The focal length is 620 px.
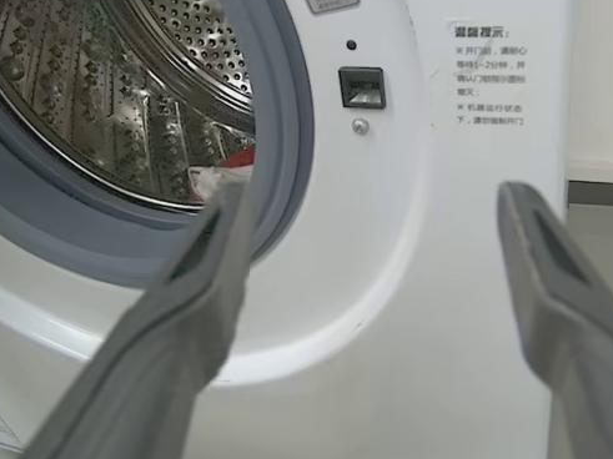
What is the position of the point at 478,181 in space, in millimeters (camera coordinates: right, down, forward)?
(82, -23, 287)

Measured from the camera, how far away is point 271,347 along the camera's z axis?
1.513ft

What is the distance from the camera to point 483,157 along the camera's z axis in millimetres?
278

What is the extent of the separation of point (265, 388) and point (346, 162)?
0.670 ft

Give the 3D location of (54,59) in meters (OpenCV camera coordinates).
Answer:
(-0.252, -0.172, 0.625)

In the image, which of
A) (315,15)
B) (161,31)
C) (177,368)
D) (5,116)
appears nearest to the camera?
(177,368)

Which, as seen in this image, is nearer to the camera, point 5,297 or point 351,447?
point 351,447

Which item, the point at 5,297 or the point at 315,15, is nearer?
the point at 315,15

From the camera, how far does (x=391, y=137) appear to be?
31.1 cm

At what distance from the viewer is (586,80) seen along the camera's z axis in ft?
2.706

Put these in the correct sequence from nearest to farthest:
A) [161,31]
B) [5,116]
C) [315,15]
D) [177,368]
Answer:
[177,368] < [315,15] < [5,116] < [161,31]

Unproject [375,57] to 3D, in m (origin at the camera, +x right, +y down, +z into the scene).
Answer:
(0.033, -0.083, 0.288)

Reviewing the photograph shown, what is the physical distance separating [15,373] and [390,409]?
0.365 m

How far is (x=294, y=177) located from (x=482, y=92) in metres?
0.130

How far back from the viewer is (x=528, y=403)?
0.374m

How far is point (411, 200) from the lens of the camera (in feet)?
1.055

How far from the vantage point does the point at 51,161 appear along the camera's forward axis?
0.549 m

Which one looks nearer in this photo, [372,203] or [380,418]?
[372,203]

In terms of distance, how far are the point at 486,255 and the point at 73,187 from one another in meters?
0.373

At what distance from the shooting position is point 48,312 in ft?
1.797

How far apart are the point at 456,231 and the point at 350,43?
0.358ft

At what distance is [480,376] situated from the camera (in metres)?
0.373

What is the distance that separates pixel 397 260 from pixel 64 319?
0.329 meters
